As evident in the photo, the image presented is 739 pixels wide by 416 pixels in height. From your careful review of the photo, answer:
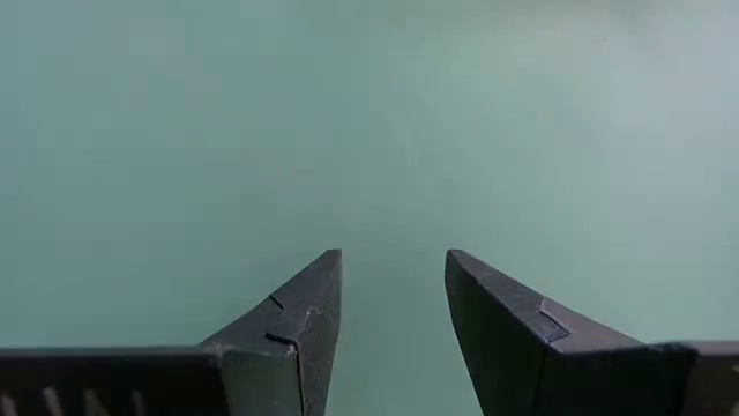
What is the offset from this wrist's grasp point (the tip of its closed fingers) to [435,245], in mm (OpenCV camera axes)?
(15, -6, 30)

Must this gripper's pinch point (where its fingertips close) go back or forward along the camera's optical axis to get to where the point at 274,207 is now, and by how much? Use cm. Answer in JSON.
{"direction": "forward", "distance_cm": 2.4}

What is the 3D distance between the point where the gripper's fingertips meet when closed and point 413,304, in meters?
0.03

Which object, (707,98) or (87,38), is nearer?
(87,38)

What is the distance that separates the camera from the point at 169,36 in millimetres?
143

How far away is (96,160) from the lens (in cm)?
12.8

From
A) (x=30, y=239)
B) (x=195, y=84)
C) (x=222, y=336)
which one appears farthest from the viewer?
(x=195, y=84)

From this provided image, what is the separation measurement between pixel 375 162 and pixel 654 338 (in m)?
0.13

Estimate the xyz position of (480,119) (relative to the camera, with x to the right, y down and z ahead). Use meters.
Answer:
(0.047, -0.037, 0.156)

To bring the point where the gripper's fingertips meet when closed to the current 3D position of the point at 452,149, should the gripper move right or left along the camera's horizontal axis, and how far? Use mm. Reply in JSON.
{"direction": "right", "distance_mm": 23}

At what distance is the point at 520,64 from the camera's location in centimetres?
16.6

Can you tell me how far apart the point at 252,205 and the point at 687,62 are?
0.21 m

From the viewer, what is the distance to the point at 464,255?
101mm

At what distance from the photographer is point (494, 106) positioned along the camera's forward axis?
0.519 feet

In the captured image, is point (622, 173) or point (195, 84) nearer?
point (195, 84)

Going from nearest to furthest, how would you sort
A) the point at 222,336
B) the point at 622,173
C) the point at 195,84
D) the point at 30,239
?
the point at 222,336 → the point at 30,239 → the point at 195,84 → the point at 622,173

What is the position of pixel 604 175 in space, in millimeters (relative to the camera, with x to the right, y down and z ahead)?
(100, -15, 159)

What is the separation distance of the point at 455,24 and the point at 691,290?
0.485 ft

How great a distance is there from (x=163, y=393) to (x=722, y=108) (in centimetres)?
24.6

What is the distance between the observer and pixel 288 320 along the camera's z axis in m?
0.07

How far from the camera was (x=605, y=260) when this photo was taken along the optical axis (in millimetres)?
149

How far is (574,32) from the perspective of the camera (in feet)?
0.57

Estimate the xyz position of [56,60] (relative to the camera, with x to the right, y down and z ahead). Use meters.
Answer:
(-0.111, -0.054, 0.134)

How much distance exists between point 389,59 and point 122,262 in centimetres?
12.4

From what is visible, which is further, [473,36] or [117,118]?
[473,36]

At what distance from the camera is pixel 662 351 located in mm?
41

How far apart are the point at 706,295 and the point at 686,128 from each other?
2.97 inches
